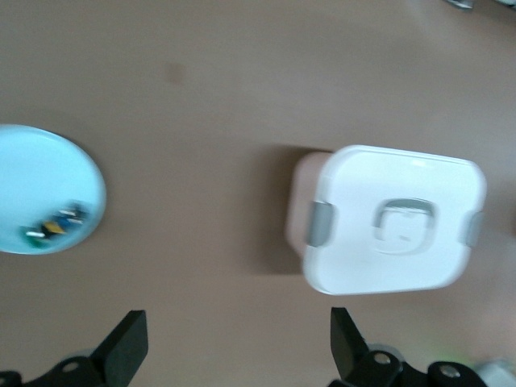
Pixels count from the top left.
what's the side-to-side gap from the fingers to the green-capped switch at (38, 235)
Answer in mm. Roughly is fine.
=> Should be 305 mm left.
how far is the box at (394, 220) in front of gripper along the direction its pointing
Answer in mm. Roughly is fine.
=> 330 mm from the fingertips.
How much approach distance remains between the fingertips and the green-capped switch at (38, 235), in mm? Roughly is fine.
=> Approx. 273 mm.
